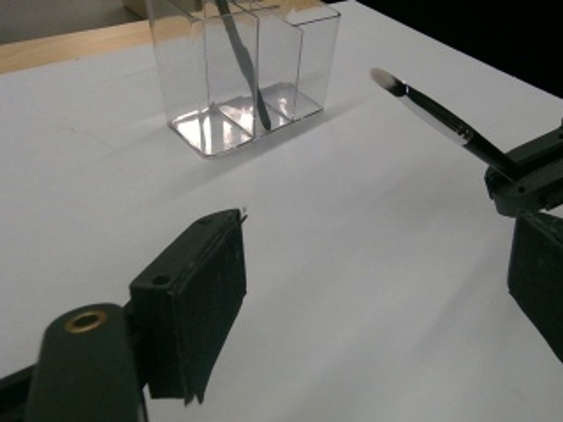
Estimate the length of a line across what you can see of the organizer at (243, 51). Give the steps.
Real span: about 13.1 cm
Edge pixels: (160, 78), (328, 78)
Apparent span = 328 - 160 = 168 px
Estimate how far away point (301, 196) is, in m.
0.272
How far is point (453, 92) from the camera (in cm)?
42.7
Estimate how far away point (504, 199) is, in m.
0.173
